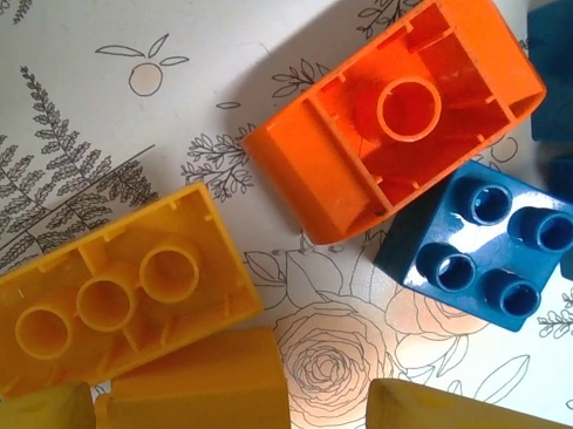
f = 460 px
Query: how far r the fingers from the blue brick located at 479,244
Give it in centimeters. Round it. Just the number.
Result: 6
